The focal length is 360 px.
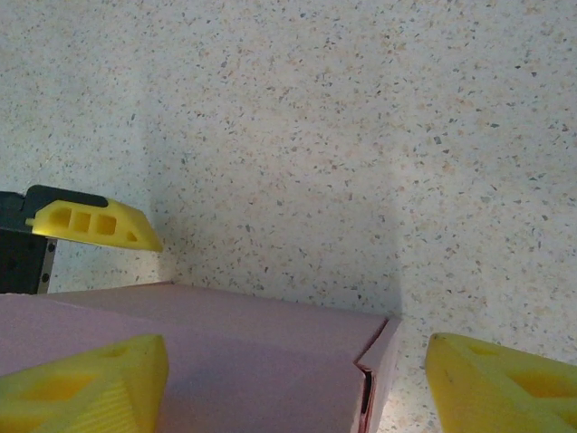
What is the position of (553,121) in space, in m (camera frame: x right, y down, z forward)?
(0.132, -0.047, 0.174)

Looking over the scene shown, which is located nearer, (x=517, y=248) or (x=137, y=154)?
(x=517, y=248)

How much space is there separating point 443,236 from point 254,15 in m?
0.192

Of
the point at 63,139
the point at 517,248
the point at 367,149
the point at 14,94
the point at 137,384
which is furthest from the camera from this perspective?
the point at 14,94

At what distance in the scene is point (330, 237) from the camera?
210 mm

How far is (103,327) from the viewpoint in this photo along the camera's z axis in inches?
5.03

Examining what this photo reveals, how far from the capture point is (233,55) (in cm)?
24.9

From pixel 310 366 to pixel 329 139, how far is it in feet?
0.479

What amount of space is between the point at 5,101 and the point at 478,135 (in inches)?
16.10

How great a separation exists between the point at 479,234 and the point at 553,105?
0.240ft

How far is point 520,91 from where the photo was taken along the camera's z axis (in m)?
0.181

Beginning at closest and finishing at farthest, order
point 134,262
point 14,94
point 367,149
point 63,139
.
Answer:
point 367,149
point 134,262
point 63,139
point 14,94

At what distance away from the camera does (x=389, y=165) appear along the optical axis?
0.661 feet

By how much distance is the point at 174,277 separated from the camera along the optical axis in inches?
9.73

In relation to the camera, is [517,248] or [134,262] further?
[134,262]

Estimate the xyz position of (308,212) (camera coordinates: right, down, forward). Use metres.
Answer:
(0.012, -0.002, 0.216)

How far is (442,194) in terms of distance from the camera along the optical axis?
0.622 feet

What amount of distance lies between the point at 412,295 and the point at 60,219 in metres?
0.194

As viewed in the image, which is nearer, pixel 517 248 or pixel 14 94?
pixel 517 248

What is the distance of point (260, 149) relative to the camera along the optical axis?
233 mm

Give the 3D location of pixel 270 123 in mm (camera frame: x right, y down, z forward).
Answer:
(-12, -61, 232)

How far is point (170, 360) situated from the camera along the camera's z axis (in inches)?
4.38

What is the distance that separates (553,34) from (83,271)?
34.2 centimetres
